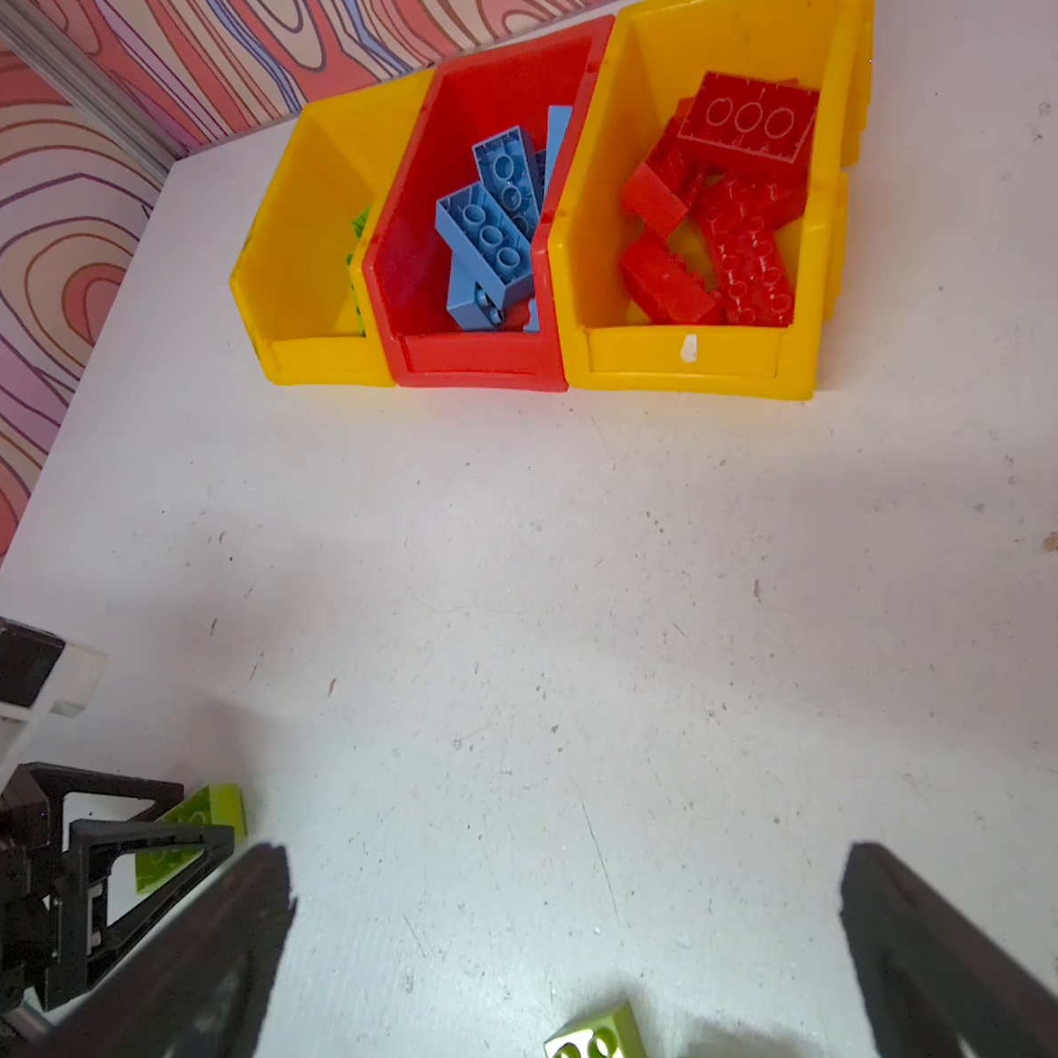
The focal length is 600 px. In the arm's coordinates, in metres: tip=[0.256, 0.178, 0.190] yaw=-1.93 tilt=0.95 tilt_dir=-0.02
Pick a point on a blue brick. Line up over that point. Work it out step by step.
Blue brick: pixel (481, 236)
Going straight down, the gripper lands at: (740, 833)
Offset right in the picture ≈ -0.099 m
Offset up in the picture ≈ 0.292 m
Picture right, in the arm's axes = (cos(yaw), sin(yaw)) = (cos(-1.93), sin(-1.93)) = (-0.352, -0.936)
Picture up, in the arm's axes = (-sin(yaw), cos(yaw)) = (0.936, -0.352)
Move = offset right × picture right + offset up × picture up = -0.099 × (-0.352, -0.936) + 0.292 × (0.936, -0.352) = (0.308, -0.010) m
New position = tip + move = (0.256, 0.178) + (0.308, -0.010) = (0.564, 0.168) m
Length of the move = √(0.308² + (-0.010)²) = 0.308 m
Lined up before the move (within 0.02 m)? 0.308 ≥ 0.02, so no
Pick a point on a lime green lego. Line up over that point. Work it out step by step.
Lime green lego: pixel (213, 807)
Going straight down, the gripper lands at: (740, 833)
Offset right in the picture ≈ -0.289 m
Offset up in the picture ≈ 0.011 m
Picture right, in the arm's axes = (cos(yaw), sin(yaw)) = (cos(-1.93), sin(-1.93)) = (-0.352, -0.936)
Picture up, in the arm's axes = (-sin(yaw), cos(yaw)) = (0.936, -0.352)
Move = offset right × picture right + offset up × picture up = -0.289 × (-0.352, -0.936) + 0.011 × (0.936, -0.352) = (0.112, 0.267) m
New position = tip + move = (0.256, 0.178) + (0.112, 0.267) = (0.368, 0.445) m
Length of the move = √(0.112² + 0.267²) = 0.290 m
Lined up before the move (within 0.02 m)? 0.290 ≥ 0.02, so no
